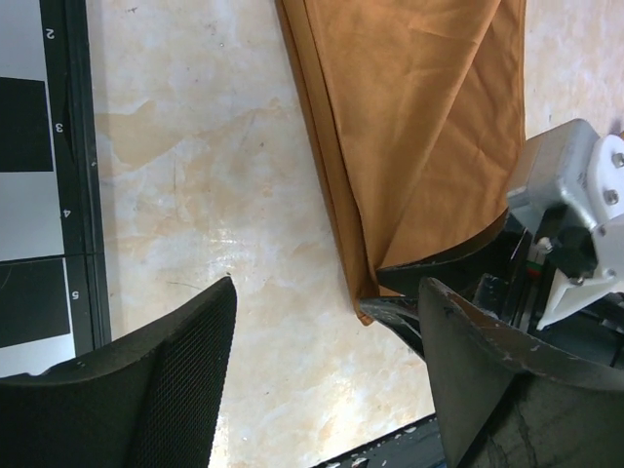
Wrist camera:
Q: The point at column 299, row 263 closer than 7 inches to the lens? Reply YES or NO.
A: NO
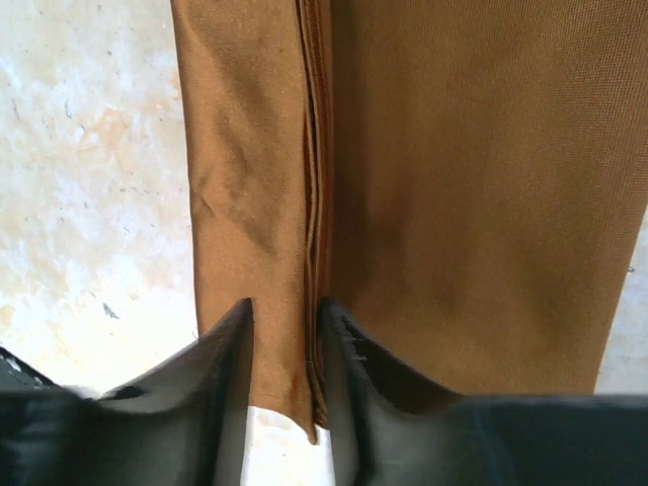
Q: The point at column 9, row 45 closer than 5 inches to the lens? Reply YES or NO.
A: NO
